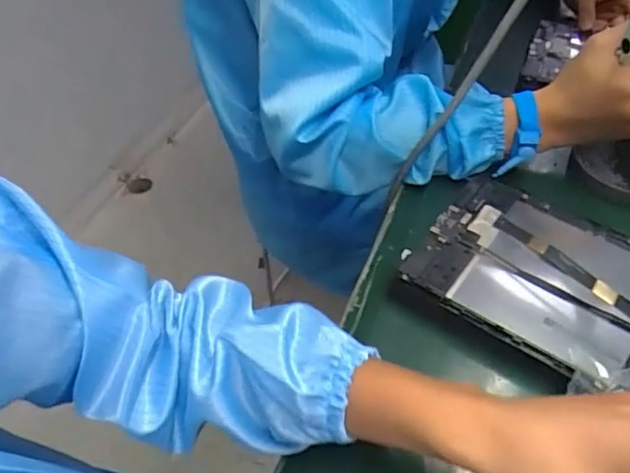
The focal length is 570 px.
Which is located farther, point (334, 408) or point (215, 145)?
point (215, 145)

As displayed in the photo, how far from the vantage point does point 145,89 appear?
66.26 inches

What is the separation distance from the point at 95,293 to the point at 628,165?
488mm

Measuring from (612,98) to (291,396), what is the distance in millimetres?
367

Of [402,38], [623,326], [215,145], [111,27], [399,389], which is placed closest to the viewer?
[399,389]

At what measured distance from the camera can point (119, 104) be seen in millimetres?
1755

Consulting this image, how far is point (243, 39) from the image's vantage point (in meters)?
0.69

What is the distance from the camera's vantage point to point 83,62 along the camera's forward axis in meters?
1.71

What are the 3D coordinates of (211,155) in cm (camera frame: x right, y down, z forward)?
(-30.8, -24.5, 176.2)

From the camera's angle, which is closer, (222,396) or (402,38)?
(222,396)

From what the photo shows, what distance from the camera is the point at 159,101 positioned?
170.1cm

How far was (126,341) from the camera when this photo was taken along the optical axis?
13.21 inches

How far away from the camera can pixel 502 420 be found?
0.859ft

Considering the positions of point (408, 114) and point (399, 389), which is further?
point (408, 114)

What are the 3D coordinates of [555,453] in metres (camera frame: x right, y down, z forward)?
(0.111, 0.100, 0.250)

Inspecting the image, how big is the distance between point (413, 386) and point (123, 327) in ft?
0.54

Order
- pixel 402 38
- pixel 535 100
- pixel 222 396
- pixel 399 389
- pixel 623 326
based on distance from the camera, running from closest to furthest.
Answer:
pixel 399 389 < pixel 222 396 < pixel 623 326 < pixel 535 100 < pixel 402 38

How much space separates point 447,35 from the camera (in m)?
0.86

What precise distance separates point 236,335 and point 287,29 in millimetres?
307

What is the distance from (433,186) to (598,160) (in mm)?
174

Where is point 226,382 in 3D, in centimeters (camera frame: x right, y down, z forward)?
(-4.9, 8.2, 32.8)

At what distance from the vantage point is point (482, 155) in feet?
1.71

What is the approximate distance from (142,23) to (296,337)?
1373mm
